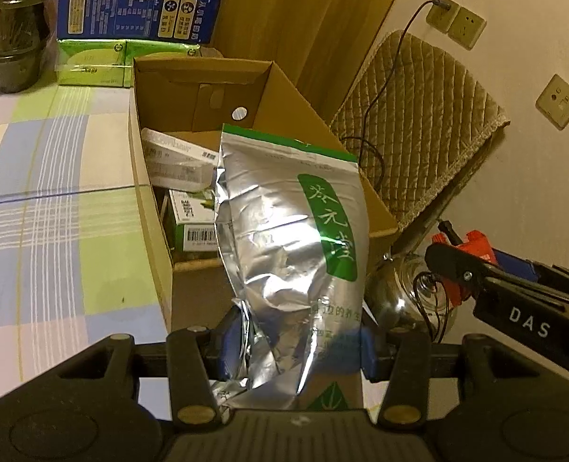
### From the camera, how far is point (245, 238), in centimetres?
Approx. 14.1 centimetres

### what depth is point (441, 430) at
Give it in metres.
Approx. 0.052 metres

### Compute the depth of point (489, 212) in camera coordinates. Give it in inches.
Approx. 28.1 inches

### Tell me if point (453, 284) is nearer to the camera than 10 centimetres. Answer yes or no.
No

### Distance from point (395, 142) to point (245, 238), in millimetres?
Approx. 779 millimetres

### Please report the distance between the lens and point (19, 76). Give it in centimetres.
Approx. 43.7 centimetres

